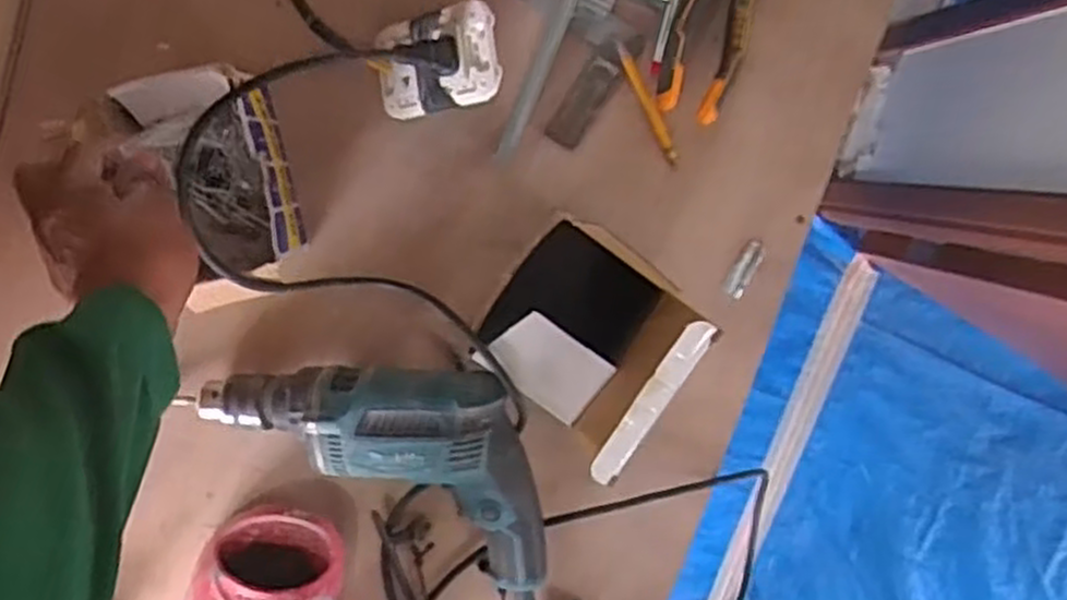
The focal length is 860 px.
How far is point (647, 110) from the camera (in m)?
0.64
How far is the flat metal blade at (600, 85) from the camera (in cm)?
63.9
